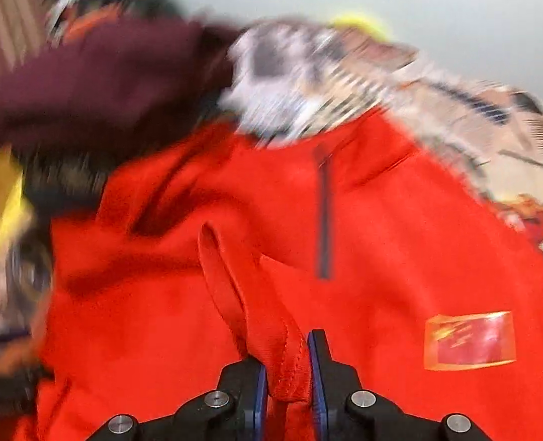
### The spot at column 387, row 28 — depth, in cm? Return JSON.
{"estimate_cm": 107.4}

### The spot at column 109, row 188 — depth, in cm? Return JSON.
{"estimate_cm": 24.8}

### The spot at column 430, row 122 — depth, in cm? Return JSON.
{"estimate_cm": 48.7}

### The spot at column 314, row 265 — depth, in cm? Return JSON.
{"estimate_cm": 24.9}

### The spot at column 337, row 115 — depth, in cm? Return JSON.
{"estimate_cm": 39.8}

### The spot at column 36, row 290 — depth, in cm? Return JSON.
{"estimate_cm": 34.0}

